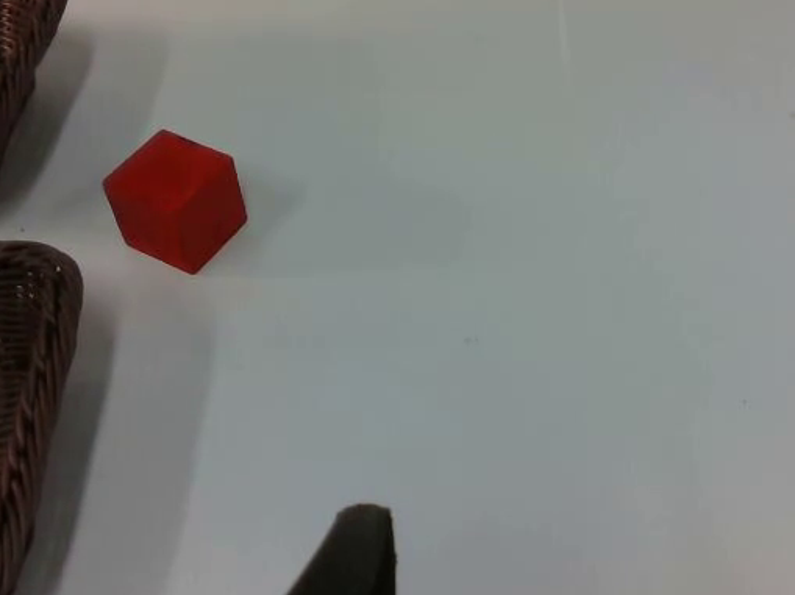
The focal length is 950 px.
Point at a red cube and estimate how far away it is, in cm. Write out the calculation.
Location: (175, 200)
Endpoints: (131, 246), (223, 153)
Size in pixels = √((223 − 131)² + (246 − 153)²) = 131 px
Actual size ≈ 7.5 cm
Distance from the camera = focal length × actual size ÷ size in pixels = 950 × 7.5 ÷ 131 = 54.4 cm
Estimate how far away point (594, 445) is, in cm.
44.6
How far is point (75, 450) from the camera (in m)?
0.454
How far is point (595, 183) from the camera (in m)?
0.561
